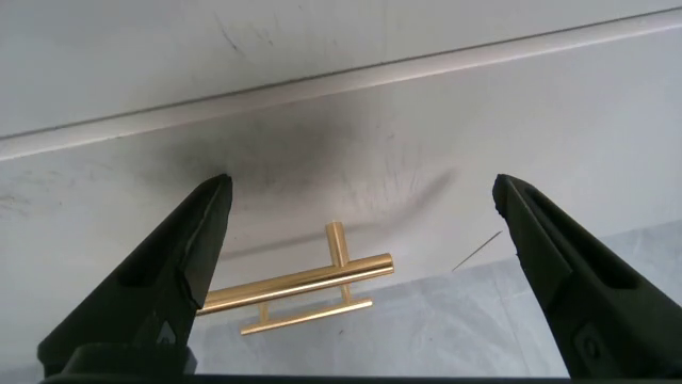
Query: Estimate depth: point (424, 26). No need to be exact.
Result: approx. 13 cm
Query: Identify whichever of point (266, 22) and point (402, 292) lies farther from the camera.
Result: point (402, 292)
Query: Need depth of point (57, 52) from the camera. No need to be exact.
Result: approx. 10 cm
